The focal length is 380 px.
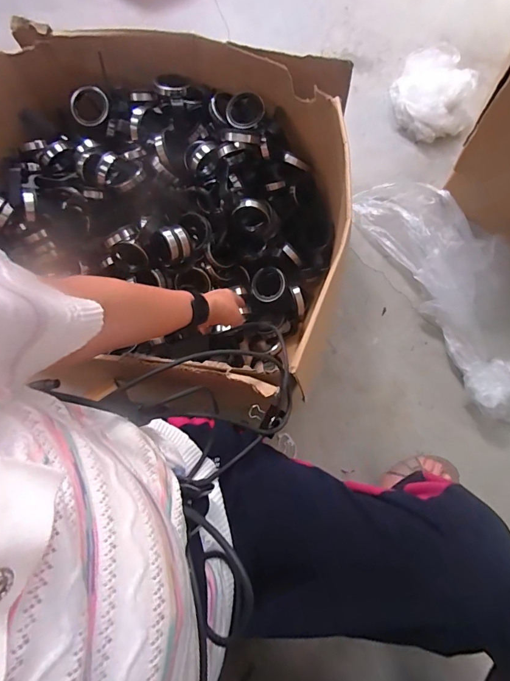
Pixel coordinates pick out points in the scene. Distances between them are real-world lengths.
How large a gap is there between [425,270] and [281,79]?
0.46m

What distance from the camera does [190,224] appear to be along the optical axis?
695 mm

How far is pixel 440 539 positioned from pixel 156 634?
9.32 inches

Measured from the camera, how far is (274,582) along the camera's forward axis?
372 millimetres

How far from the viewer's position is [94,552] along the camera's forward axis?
200 millimetres

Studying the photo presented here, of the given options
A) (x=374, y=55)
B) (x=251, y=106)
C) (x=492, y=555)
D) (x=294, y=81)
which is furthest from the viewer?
(x=374, y=55)

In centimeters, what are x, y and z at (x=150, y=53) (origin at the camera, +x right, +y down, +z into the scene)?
(-18.7, -52.3, 61.9)

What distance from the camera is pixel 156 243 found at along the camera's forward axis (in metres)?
0.68

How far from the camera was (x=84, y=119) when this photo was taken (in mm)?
689

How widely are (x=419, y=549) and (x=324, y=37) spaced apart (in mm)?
1266

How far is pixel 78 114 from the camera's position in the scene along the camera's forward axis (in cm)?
68.2

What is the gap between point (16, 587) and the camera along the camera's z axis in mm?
157

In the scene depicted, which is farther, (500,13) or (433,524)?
(500,13)

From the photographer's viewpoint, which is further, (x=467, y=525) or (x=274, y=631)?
(x=274, y=631)

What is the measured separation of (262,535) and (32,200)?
653 mm

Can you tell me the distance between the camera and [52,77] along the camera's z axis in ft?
2.16

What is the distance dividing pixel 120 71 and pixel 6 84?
0.21 meters

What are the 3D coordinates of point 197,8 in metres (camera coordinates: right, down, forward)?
(-0.184, -1.079, 1.079)

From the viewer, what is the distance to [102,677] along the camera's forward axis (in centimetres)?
18.8

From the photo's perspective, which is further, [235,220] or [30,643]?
[235,220]

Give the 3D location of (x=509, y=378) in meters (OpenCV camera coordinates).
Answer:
(0.461, 0.055, 0.691)

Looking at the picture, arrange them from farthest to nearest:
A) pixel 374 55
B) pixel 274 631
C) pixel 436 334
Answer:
pixel 374 55, pixel 436 334, pixel 274 631

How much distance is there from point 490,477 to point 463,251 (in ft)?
1.38
